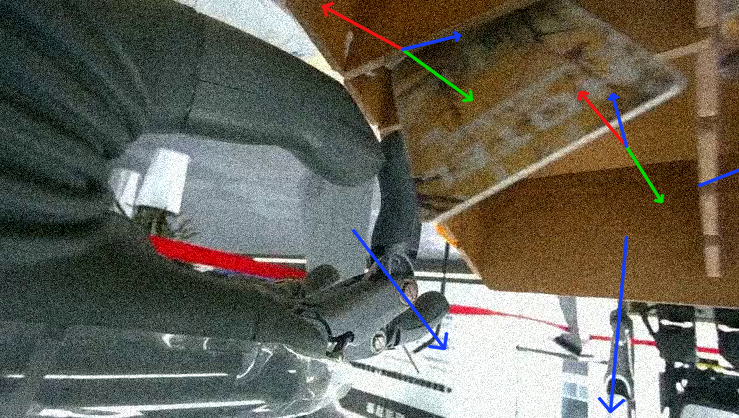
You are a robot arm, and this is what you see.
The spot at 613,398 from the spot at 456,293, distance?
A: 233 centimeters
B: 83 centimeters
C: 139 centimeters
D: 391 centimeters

D

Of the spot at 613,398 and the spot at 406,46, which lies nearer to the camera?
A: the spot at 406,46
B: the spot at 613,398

A

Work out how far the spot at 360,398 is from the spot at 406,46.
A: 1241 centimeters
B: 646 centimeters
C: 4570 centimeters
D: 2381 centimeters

B

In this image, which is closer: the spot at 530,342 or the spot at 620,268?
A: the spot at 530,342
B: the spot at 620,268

B

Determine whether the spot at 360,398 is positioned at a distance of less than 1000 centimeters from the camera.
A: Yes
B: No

A

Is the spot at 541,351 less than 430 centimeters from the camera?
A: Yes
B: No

B

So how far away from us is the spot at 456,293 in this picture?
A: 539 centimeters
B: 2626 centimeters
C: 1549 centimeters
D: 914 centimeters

A

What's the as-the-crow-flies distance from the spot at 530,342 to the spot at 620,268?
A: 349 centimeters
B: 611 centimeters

B

